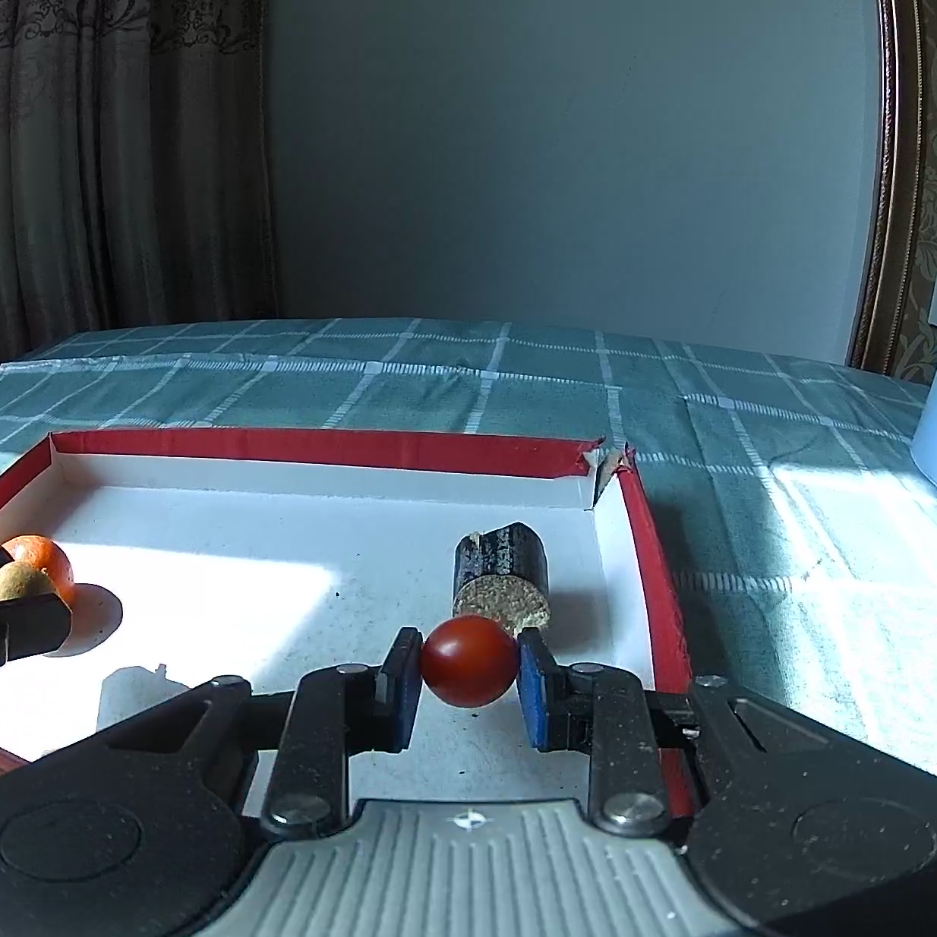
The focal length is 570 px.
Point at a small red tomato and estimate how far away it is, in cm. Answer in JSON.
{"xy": [471, 659], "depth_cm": 12.1}
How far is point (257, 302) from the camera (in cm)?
122.3
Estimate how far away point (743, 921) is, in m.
0.037
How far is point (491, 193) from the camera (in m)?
0.951
